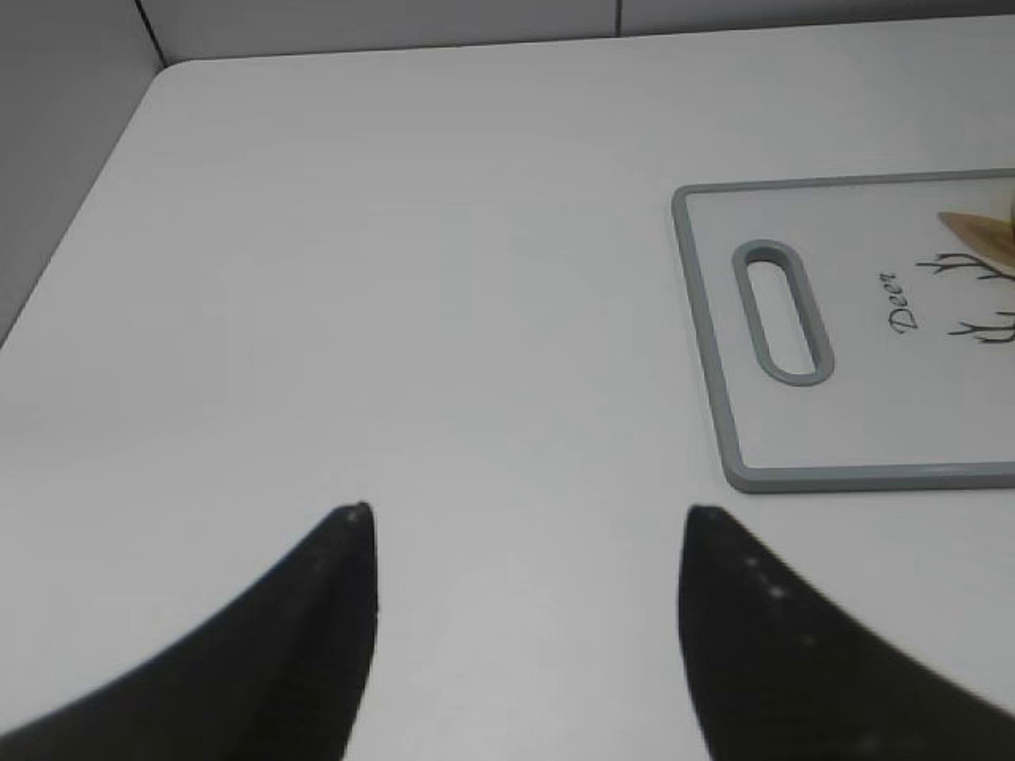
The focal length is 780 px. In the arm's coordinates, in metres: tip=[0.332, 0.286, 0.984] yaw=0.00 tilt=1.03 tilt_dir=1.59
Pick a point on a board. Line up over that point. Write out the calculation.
Board: at (706, 343)
Spot straight below the gripper: below the picture
Error right in the picture ~ 0.099 m
Error up in the picture ~ 0.228 m
Picture right, in the arm's axes = (cos(yaw), sin(yaw)) = (cos(0.00), sin(0.00)) = (1.000, 0.000)
Picture up, in the arm's axes = (-sin(yaw), cos(yaw)) = (0.000, 1.000)
Move = error right * picture right + error up * picture up = 0.099 * (1.000, 0.000) + 0.228 * (0.000, 1.000) = (0.099, 0.228) m
Goal = tip + move = (0.332, 0.286) + (0.099, 0.228) = (0.431, 0.514) m
Distance to move = sqrt(0.099**2 + 0.228**2) = 0.249 m
Lined up already (within 0.02 m)? 0.249 >= 0.02, so no
